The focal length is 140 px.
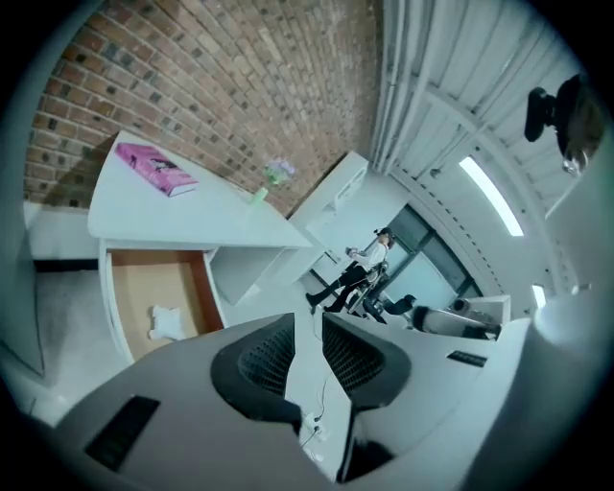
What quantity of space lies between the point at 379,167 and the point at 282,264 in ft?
9.504

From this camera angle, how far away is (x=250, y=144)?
2.755ft

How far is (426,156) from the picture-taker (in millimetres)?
1947

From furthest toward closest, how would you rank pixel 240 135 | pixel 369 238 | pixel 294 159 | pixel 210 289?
pixel 369 238 > pixel 294 159 > pixel 240 135 > pixel 210 289

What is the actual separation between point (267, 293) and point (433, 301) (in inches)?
154.63

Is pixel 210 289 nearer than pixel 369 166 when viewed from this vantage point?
Yes

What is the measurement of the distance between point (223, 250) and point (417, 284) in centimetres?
398.2

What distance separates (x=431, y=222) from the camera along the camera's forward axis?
2.911 metres

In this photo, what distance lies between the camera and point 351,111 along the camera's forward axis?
1.233m

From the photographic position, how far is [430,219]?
9.312ft

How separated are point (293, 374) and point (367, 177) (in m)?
3.645

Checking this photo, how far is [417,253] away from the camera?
301.1cm

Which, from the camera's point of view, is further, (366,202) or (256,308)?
(366,202)

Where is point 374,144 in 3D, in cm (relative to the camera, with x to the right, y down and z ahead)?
(125.1, -188.5, 226.8)

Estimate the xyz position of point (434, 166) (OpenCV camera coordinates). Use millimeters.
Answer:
(2255, -1402, 1921)

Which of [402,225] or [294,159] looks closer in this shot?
[294,159]

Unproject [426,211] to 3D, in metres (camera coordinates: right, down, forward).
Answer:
(2.733, -0.766, 2.767)

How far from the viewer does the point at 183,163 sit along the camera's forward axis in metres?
0.534

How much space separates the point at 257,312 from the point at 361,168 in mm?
2172

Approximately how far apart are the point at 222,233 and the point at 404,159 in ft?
11.736

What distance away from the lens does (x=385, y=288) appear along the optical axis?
314.3 centimetres

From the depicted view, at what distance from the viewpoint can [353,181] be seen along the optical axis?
2000 mm

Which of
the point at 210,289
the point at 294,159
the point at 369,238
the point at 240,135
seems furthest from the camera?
the point at 369,238
